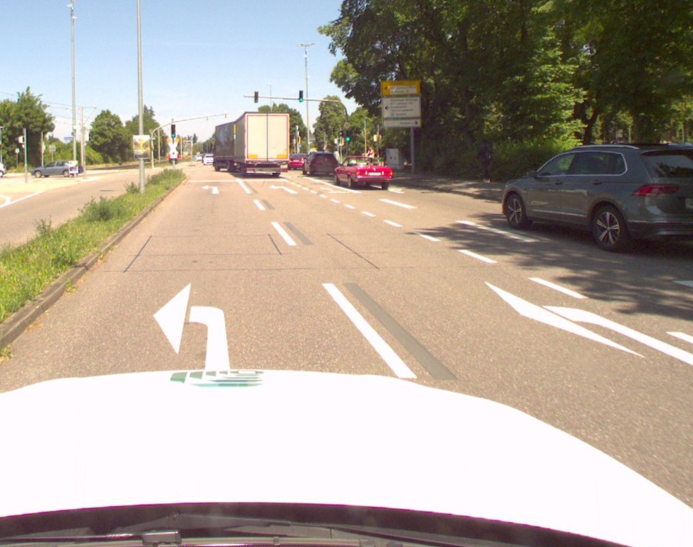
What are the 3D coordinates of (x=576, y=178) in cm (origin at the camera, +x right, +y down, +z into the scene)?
(372, -165, 1072)

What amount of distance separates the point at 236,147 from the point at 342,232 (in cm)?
3046

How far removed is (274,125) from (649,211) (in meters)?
24.9

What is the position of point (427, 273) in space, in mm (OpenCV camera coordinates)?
(924, -37, 7739)

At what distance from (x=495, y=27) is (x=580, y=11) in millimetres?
9404

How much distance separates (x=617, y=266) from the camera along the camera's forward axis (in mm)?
8672

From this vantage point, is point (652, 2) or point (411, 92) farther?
point (411, 92)

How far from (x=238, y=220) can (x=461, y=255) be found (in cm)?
557

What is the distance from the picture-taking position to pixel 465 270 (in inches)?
318

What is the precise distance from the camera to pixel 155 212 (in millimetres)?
14094

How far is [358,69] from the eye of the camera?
36447 millimetres

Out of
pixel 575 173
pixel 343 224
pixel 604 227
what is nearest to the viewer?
pixel 604 227

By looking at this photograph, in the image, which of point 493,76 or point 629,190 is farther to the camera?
point 493,76

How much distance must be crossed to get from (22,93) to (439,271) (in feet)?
233

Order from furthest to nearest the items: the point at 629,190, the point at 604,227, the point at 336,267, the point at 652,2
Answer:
the point at 652,2, the point at 604,227, the point at 629,190, the point at 336,267

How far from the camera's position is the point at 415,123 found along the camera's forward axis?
1370 inches

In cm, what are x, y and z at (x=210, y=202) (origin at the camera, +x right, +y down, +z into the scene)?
(-418, -207, 1735)

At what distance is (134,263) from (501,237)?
654 centimetres

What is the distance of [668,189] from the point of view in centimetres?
909

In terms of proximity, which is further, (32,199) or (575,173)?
(32,199)

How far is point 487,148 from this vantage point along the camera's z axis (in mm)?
25608

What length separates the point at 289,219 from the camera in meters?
13.3

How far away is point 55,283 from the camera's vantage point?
6003 millimetres
